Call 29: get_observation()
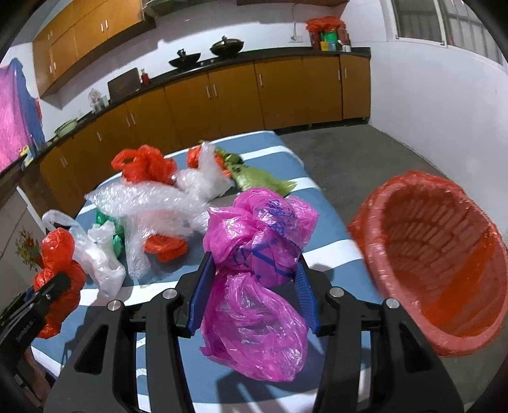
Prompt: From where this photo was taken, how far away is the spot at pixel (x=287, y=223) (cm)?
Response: Around 10.9 centimeters.

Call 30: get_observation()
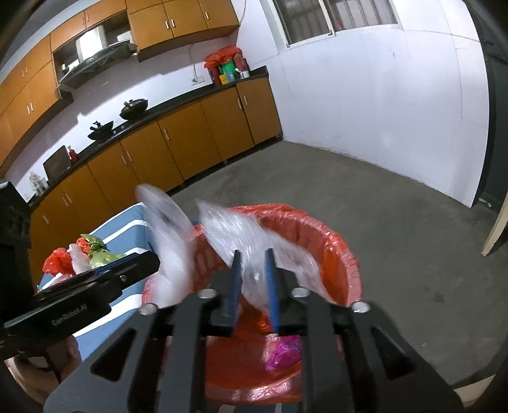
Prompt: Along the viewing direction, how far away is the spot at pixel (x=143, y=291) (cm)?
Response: Around 24.3 centimeters.

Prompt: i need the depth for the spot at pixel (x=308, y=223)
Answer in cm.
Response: Around 27.0 centimeters.

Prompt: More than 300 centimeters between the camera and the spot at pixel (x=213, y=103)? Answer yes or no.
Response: No.

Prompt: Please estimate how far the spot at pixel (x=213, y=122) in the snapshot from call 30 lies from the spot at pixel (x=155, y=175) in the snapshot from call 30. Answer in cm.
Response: Around 71.2 centimeters.

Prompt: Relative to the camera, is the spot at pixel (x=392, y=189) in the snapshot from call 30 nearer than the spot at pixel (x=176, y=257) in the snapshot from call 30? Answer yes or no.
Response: No.

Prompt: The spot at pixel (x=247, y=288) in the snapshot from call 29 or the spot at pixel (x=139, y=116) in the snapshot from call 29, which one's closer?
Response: The spot at pixel (x=247, y=288) in the snapshot from call 29.

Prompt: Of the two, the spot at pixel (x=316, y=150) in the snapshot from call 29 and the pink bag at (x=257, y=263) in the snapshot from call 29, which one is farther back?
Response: The spot at pixel (x=316, y=150) in the snapshot from call 29.

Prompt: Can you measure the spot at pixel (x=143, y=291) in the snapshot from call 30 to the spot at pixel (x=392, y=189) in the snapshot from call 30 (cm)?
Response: Around 125.4 centimeters.

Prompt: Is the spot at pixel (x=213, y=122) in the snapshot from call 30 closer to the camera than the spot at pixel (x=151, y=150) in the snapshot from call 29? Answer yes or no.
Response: No.

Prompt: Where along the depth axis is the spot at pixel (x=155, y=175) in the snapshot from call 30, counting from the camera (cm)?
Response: Around 160.0 centimeters.

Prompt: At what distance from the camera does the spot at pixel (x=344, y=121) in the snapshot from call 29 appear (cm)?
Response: Around 174.2 centimeters.

